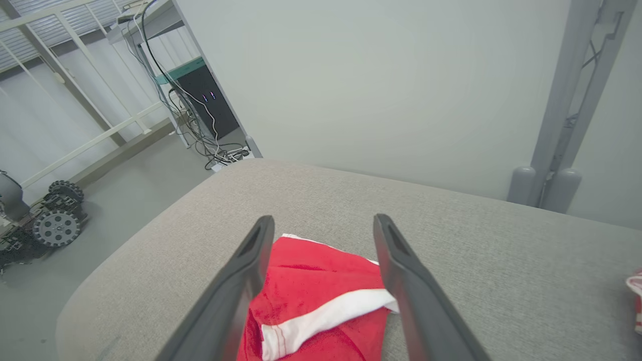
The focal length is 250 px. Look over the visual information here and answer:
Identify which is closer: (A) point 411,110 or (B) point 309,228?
(B) point 309,228

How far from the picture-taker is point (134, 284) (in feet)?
1.22

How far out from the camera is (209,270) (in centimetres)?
34.7

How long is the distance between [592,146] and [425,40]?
0.34 m

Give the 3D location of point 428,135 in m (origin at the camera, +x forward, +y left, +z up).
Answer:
(0.572, -0.250, 0.102)

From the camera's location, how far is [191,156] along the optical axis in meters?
1.60

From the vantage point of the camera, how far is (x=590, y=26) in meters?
0.32

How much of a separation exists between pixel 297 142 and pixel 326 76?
0.965 ft

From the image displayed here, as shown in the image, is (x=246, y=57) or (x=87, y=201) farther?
(x=87, y=201)

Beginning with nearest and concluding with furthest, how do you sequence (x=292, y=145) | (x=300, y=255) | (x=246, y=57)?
(x=300, y=255), (x=246, y=57), (x=292, y=145)

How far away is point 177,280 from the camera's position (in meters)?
0.35

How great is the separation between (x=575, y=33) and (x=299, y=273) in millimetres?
504

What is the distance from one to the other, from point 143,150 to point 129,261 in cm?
180.3

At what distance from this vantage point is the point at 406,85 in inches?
20.90

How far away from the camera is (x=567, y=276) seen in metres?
0.24

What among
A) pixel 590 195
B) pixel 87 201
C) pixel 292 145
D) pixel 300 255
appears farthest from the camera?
pixel 87 201

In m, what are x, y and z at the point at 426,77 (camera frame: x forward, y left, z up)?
(0.496, -0.215, 0.204)

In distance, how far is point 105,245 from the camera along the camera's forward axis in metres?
1.11

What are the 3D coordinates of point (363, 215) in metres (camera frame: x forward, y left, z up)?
(0.369, -0.065, -0.054)

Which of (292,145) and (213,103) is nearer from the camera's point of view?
(292,145)

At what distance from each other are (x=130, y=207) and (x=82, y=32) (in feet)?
3.71

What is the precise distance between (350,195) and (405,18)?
343 mm

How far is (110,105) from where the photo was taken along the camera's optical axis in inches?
66.28
